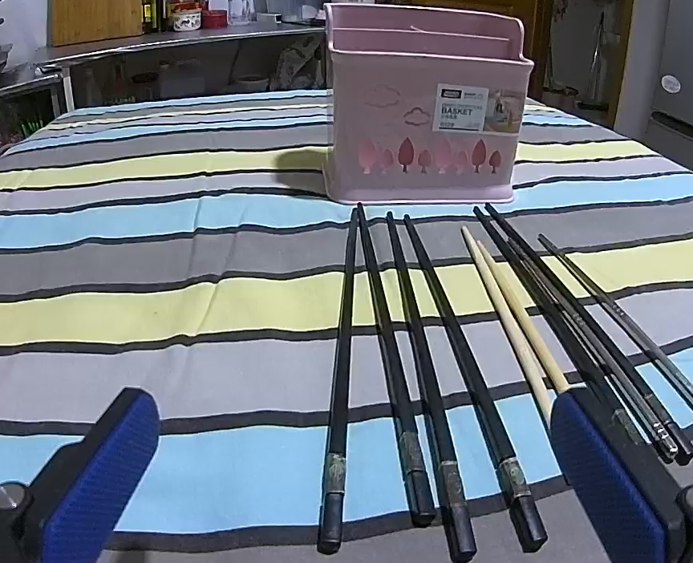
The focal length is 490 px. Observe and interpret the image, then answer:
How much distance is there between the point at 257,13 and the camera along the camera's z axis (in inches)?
62.30

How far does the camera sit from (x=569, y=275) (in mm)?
280

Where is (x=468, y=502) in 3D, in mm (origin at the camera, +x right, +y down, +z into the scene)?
(43, 79, 160)

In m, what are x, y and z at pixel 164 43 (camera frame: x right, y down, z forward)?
(-0.478, -0.613, 1.118)

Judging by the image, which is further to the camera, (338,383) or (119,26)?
(119,26)

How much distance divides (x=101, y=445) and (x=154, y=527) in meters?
0.084

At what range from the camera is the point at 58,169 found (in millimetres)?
399

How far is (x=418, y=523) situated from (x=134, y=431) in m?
0.103

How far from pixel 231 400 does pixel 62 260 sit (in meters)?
0.166

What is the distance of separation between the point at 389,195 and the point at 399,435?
206mm

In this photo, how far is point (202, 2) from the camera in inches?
57.89

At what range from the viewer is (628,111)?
8.899 feet

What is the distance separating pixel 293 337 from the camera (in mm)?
231

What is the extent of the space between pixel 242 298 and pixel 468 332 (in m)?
0.116

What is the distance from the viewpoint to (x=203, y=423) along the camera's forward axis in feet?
0.610

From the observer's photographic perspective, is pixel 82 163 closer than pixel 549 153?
Yes

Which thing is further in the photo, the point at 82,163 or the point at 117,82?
the point at 117,82

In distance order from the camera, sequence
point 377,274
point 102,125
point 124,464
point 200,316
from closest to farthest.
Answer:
point 124,464 → point 200,316 → point 377,274 → point 102,125

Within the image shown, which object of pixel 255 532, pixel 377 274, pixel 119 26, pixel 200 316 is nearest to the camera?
pixel 255 532

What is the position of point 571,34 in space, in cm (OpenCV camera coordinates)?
(183.6, -198.1, 334.8)

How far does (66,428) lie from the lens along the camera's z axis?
17.6cm

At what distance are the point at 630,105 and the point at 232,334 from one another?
10.852ft

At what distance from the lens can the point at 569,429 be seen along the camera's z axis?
99 mm
